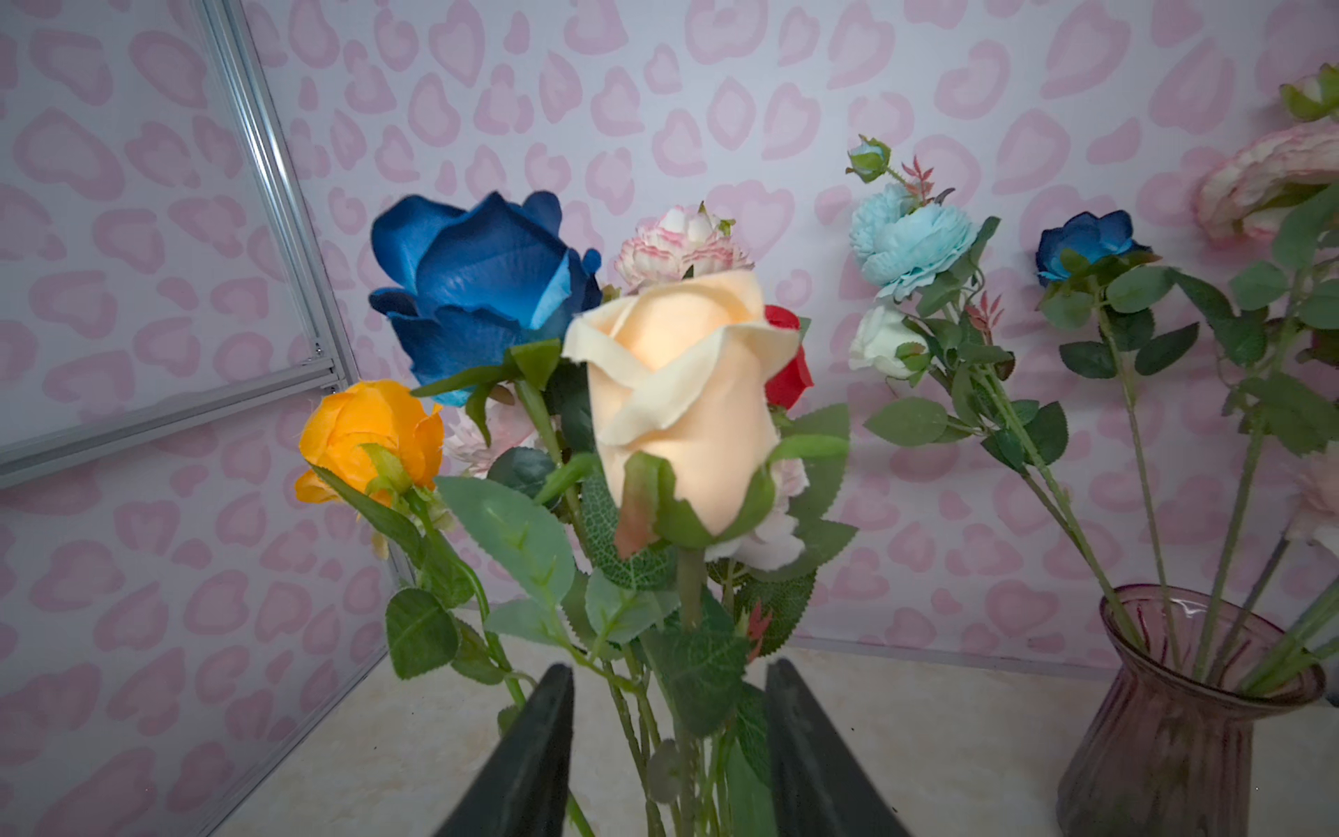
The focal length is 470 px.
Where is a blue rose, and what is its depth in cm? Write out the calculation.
Position in the image: (495, 289)
Edge pixels: (370, 303), (569, 247)
Size in the image = √((569 - 370)² + (303 - 247)²) = 207 px
Real size ≈ 6.0 cm
Depth = focal length · real size / size in the image = 470 · 6.0 / 207 = 13.6 cm
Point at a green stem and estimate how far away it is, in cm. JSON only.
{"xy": [1104, 323], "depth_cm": 36.7}
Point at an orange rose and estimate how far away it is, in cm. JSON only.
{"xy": [374, 413], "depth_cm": 22.5}
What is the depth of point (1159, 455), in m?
0.467
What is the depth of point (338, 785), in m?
0.519
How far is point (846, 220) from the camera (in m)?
0.483
